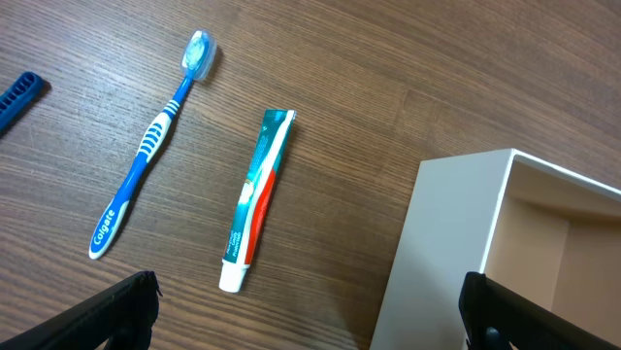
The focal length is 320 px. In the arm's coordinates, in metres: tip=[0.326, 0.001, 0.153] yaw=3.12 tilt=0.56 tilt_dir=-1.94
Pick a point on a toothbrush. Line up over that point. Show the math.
Toothbrush: at (199, 53)
Where the gripper would land: (267, 230)
Gap right in the image ≈ -0.054 m
Gap up in the image ≈ 0.130 m
Image right, in the arm's axes = (cos(yaw), sin(yaw)) = (cos(3.12), sin(3.12)) = (-1.000, 0.022)
Image up, in the arm's axes = (-sin(yaw), cos(yaw)) = (-0.022, -1.000)
Move = gap right × image right + gap up × image up = -0.054 × (-1.000, 0.022) + 0.130 × (-0.022, -1.000) = (0.051, -0.131) m
Goal = tip + move = (0.326, 0.001) + (0.051, -0.131) = (0.377, -0.130) m
Distance to move = √(0.051² + (-0.131)²) = 0.141 m
Lined up to begin with (within 0.02 m)? 0.141 ≥ 0.02, so no
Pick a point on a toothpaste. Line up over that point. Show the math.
Toothpaste: at (253, 203)
Where the gripper would land: (267, 230)
Gap right in the image ≈ -0.011 m
Gap up in the image ≈ 0.022 m
Image right, in the arm's axes = (cos(yaw), sin(yaw)) = (cos(3.12), sin(3.12)) = (-1.000, 0.022)
Image up, in the arm's axes = (-sin(yaw), cos(yaw)) = (-0.022, -1.000)
Move = gap right × image right + gap up × image up = -0.011 × (-1.000, 0.022) + 0.022 × (-0.022, -1.000) = (0.011, -0.022) m
Goal = tip + move = (0.326, 0.001) + (0.011, -0.022) = (0.337, -0.021) m
Distance to move = √(0.011² + (-0.022)²) = 0.025 m
Lined up to begin with (within 0.02 m)? 0.025 ≥ 0.02, so no
